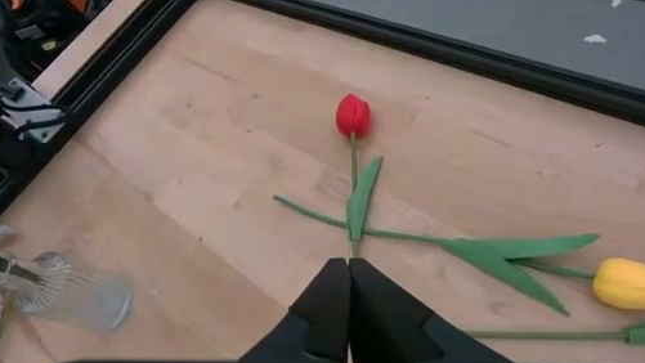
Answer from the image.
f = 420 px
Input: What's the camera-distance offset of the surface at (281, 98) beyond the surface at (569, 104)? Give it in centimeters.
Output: Around 11.1 centimetres
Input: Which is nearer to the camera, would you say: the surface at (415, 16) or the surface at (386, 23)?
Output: The surface at (386, 23)
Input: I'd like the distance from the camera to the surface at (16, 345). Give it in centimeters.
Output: Around 43.8 centimetres
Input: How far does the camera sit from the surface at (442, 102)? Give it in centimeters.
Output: Around 43.0 centimetres
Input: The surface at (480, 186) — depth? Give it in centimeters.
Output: Around 37.5 centimetres
